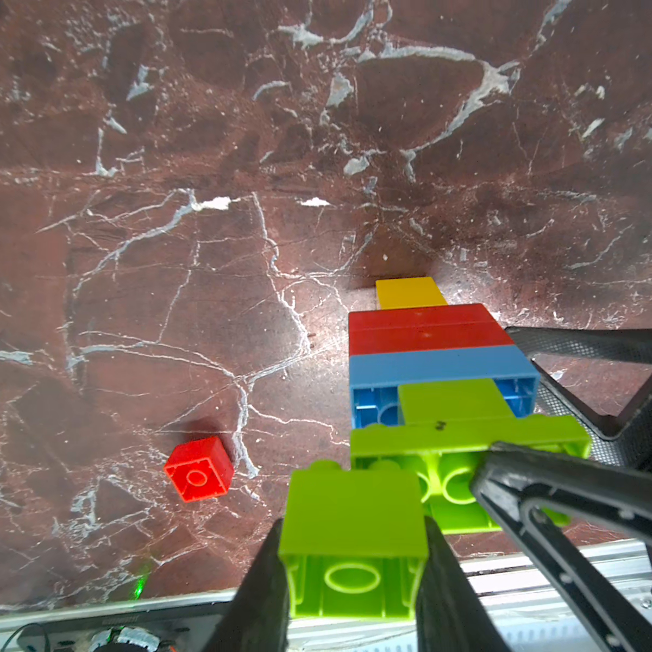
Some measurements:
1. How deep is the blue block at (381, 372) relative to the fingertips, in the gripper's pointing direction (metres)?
Something like 0.045 m.
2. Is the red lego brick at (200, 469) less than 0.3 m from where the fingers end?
yes
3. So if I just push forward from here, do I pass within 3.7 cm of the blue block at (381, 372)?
yes
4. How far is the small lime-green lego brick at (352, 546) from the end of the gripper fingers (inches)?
Estimated at 0.8 in.
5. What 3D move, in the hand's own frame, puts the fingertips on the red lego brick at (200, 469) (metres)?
Move 0.101 m to the left, 0.099 m down and 0.112 m forward.
